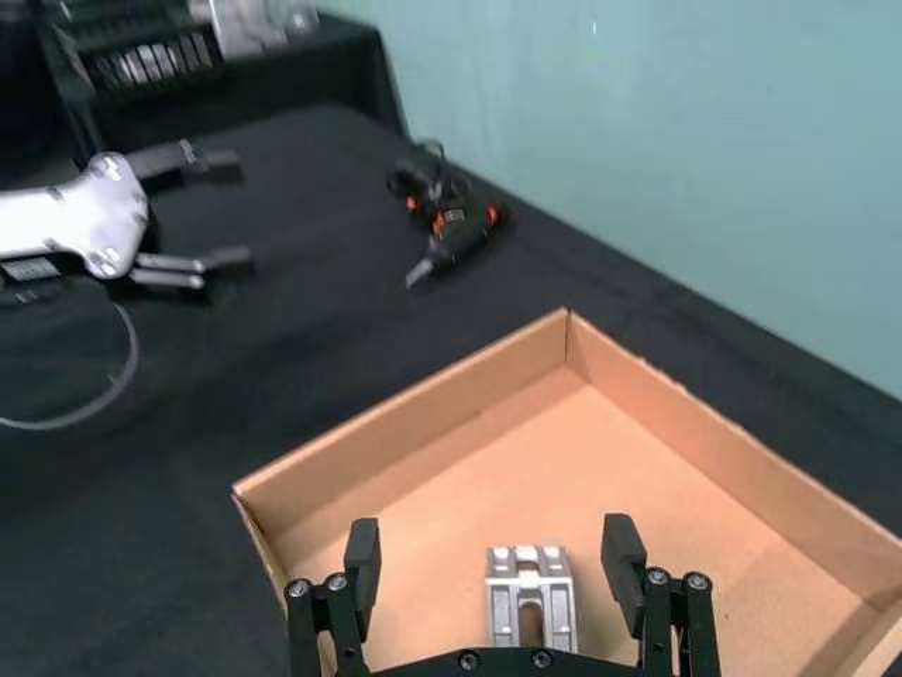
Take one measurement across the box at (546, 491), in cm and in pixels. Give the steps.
Actual span ≈ 25.5 cm
Edge pixels: (234, 487), (836, 496)
Apparent span = √((836 - 234)² + (496 - 487)²) = 602 px
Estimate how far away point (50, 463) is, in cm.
31.8
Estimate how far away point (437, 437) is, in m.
0.309
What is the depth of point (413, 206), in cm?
45.6
